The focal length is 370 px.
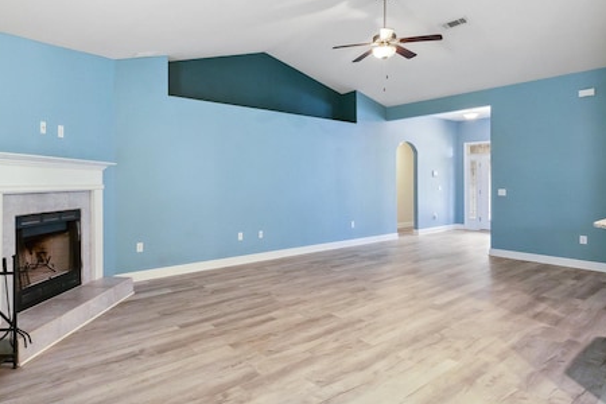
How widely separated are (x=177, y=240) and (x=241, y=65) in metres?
2.98

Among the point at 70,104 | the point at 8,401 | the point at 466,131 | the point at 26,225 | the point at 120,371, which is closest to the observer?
the point at 8,401

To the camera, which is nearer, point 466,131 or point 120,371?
point 120,371

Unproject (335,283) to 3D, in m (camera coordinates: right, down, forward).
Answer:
(0.36, 0.98, 4.69)

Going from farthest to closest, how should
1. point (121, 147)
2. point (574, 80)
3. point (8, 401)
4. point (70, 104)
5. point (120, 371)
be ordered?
1. point (574, 80)
2. point (121, 147)
3. point (70, 104)
4. point (120, 371)
5. point (8, 401)

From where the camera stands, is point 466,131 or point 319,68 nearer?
point 319,68

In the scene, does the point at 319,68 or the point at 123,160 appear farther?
the point at 319,68

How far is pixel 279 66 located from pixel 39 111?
4.14 metres

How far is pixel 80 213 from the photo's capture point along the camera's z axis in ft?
11.9

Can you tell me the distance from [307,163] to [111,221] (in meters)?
3.45

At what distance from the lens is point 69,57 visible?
3.44m

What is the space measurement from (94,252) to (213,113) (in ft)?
7.99

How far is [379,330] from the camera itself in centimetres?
327

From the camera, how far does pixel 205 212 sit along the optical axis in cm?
508

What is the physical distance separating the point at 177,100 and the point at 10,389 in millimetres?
3565

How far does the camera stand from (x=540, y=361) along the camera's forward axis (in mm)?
2849

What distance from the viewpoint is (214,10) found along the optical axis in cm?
334

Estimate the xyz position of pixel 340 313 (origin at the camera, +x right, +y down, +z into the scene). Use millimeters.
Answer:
(318, 1038, 3650)

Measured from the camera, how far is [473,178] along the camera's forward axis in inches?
398

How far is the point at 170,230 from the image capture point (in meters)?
4.71

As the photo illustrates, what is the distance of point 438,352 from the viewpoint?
2.91 metres

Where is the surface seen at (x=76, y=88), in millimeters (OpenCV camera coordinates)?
(-2399, -1198, 3537)

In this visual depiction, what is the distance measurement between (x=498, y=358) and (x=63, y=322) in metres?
3.28
